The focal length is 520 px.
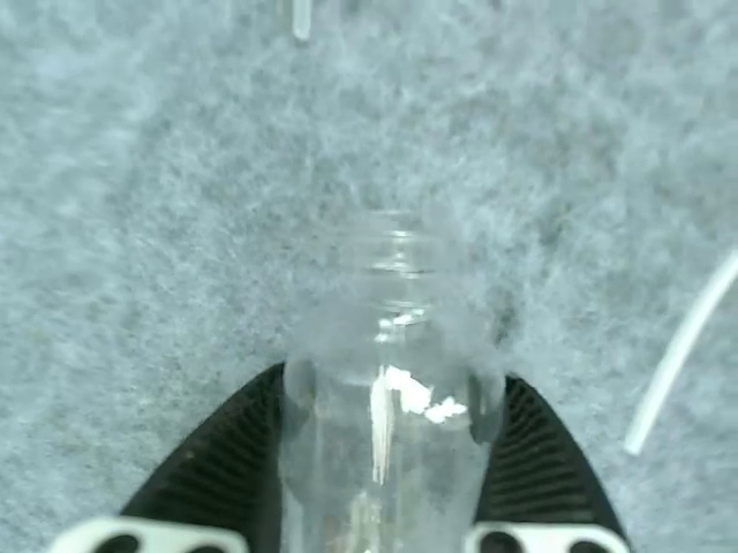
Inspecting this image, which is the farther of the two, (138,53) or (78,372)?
(78,372)

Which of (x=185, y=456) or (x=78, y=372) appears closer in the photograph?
(x=185, y=456)

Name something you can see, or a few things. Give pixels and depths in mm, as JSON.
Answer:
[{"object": "held bottle", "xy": [386, 335], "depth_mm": 109}]

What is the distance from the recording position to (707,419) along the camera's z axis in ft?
0.41

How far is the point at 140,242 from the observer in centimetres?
11.2

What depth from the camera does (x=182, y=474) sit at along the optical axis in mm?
83

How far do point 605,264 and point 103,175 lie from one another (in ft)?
0.35

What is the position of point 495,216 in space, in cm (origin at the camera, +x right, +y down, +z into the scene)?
(2.3, -1.3, 10.8)

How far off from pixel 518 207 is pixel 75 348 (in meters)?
0.10

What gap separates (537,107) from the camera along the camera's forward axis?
0.10 m

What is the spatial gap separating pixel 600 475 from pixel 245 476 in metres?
0.09

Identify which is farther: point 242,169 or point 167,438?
point 167,438

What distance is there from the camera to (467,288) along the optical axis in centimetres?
11.2

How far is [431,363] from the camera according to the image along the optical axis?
109 millimetres

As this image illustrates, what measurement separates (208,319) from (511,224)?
0.231ft

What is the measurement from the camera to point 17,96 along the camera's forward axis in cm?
10.2

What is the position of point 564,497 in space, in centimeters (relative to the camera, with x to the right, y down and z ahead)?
(3.0, 3.6, 8.5)

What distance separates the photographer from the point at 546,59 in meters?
0.10
